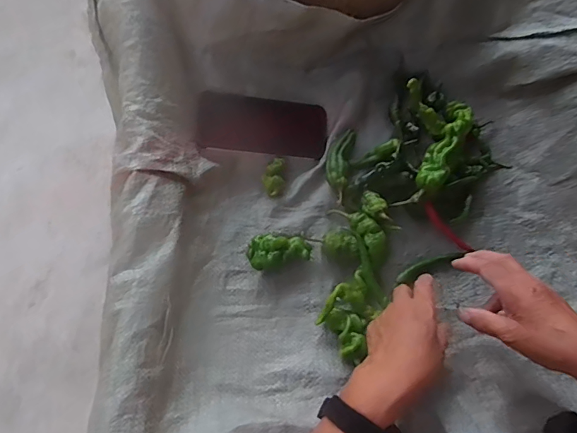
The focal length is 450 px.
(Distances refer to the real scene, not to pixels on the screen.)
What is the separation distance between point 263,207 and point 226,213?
0.157 feet

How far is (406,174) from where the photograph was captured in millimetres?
560

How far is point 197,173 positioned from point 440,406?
0.38m

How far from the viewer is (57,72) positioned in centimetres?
130.4

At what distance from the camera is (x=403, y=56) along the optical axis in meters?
0.63

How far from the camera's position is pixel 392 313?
1.519 ft

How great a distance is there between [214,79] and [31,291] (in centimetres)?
71.6

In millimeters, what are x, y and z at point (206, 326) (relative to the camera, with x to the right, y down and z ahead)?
(-95, 126, 518)

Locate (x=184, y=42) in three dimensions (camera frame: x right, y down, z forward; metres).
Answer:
(-0.134, -0.224, 0.578)

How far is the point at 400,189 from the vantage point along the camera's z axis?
1.851 ft

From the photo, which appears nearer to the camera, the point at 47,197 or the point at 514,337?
the point at 514,337

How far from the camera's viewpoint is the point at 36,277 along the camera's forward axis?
40.52 inches

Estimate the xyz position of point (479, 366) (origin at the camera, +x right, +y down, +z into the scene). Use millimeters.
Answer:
(210, 165, 495)

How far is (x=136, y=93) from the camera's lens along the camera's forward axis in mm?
524

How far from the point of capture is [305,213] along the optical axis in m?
0.58

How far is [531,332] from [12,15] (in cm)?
175.7

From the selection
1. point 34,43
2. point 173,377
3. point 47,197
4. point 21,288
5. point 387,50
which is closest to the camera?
point 173,377

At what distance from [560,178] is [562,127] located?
0.06 metres

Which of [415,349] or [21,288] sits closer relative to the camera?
[415,349]

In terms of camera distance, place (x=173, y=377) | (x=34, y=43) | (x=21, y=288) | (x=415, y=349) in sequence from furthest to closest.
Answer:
(x=34, y=43) → (x=21, y=288) → (x=173, y=377) → (x=415, y=349)

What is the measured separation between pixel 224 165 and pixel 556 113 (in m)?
0.43

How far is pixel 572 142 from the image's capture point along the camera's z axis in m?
0.54

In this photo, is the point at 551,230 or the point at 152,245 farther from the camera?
the point at 551,230
